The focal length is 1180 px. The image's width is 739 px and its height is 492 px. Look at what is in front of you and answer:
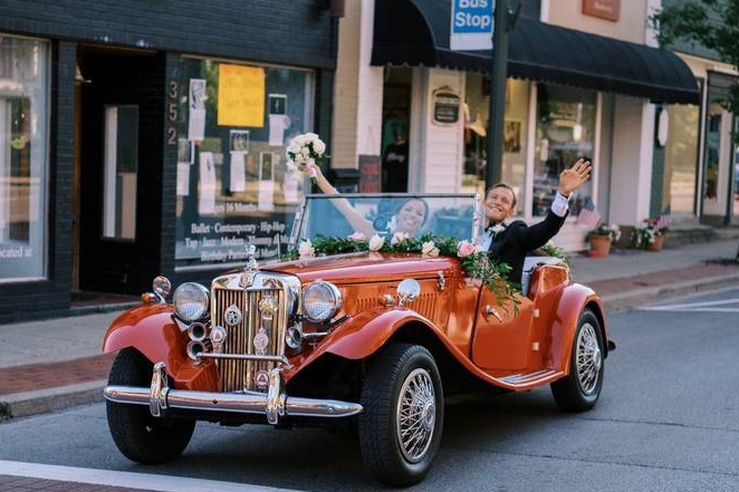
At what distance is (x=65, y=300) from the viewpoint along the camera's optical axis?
11999 mm

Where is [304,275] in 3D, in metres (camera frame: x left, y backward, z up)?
(0.36, -6.54, -0.16)

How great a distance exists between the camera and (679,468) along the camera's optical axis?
22.2 feet

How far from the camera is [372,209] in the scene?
311 inches

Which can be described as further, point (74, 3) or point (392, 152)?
point (392, 152)

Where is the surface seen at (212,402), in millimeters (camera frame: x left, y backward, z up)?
(815, -6107, -812)

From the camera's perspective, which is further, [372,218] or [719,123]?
[719,123]

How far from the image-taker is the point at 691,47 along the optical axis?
22991 mm

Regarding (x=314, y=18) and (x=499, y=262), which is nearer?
(x=499, y=262)

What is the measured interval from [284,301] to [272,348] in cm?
26

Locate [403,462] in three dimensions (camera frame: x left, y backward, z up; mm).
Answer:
(-178, -6203, -1137)

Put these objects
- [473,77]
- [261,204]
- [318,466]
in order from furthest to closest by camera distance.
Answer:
1. [473,77]
2. [261,204]
3. [318,466]

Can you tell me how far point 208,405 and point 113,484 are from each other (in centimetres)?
76

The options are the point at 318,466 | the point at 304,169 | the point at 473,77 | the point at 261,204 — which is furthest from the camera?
the point at 473,77

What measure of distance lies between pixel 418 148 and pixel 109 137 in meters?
4.85

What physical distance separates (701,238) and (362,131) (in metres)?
10.4

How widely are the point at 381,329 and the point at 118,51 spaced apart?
7842 millimetres

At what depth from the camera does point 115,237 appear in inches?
534

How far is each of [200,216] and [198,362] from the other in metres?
7.19

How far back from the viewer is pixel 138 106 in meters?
13.2

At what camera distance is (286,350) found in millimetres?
6368

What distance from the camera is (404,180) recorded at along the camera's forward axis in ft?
55.4

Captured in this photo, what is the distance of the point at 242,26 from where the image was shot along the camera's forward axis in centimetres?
1360
